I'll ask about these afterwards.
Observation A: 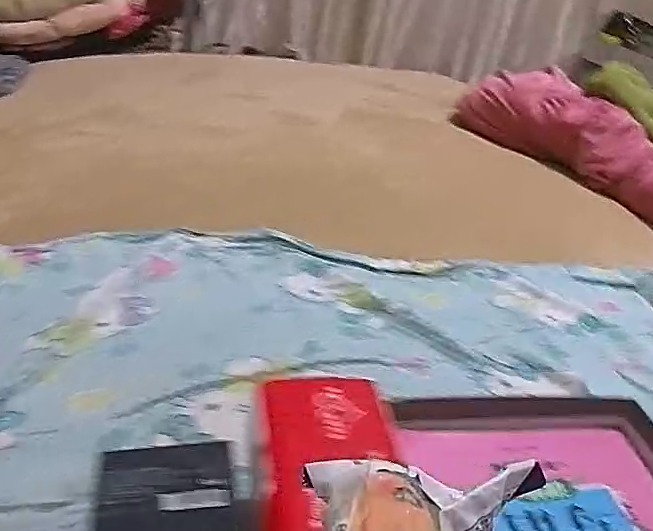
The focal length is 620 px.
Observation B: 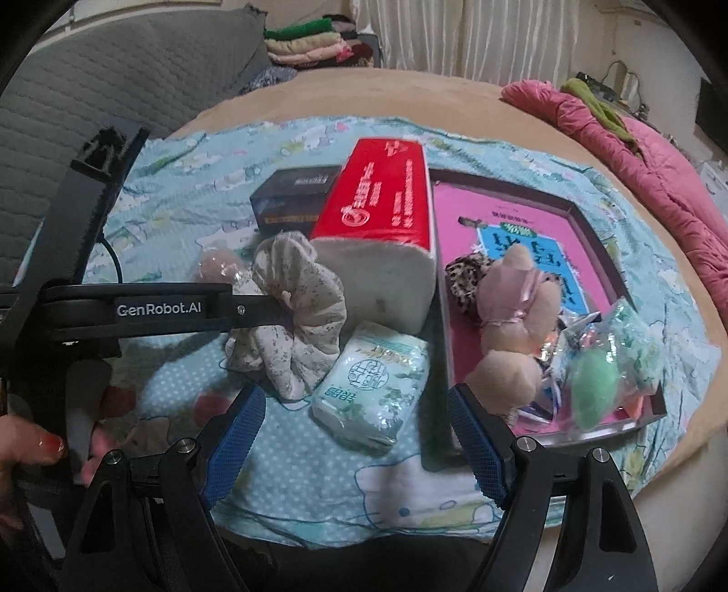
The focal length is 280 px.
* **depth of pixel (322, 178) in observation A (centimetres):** 85.6
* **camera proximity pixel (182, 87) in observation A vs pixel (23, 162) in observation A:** pixel (23, 162) in observation A
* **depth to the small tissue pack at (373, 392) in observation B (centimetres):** 16.2
